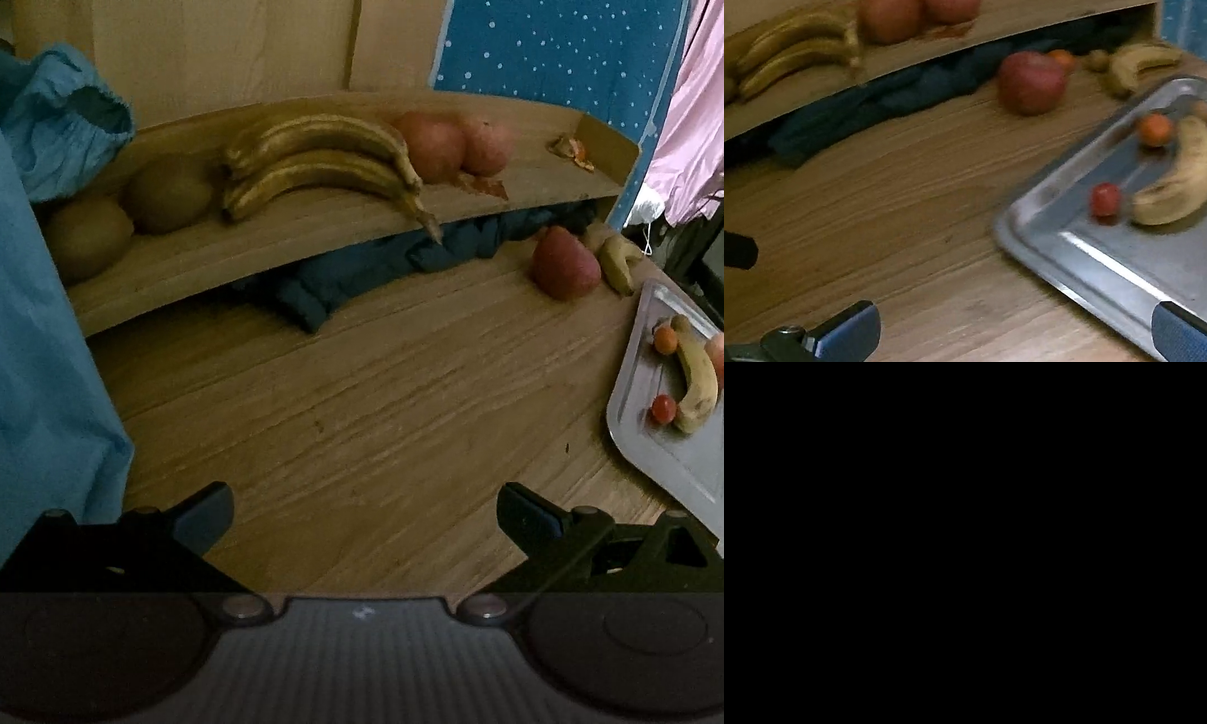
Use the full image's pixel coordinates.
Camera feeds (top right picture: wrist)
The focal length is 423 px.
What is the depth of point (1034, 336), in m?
0.25
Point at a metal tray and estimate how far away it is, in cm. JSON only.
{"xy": [1190, 260], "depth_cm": 27.6}
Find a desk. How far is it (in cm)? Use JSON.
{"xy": [910, 199], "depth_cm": 34.9}
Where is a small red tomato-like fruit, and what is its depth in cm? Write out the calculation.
Pixel: (1105, 200)
Opposite edges: (1103, 221), (1107, 182)
Size in the image = sqrt((1107 - 1103)^2 + (221 - 182)^2) = 39 px
True size: about 2.9 cm
Distance = focal length * true size / size in the image = 423 * 2.9 / 39 = 31.5 cm
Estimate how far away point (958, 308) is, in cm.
26.9
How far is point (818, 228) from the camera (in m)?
0.33
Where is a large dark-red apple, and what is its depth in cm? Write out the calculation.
Pixel: (1030, 82)
Opposite edges: (998, 72), (1062, 95)
Size in the image = sqrt((1062 - 998)^2 + (95 - 72)^2) = 68 px
True size: about 6.7 cm
Distance = focal length * true size / size in the image = 423 * 6.7 / 68 = 41.7 cm
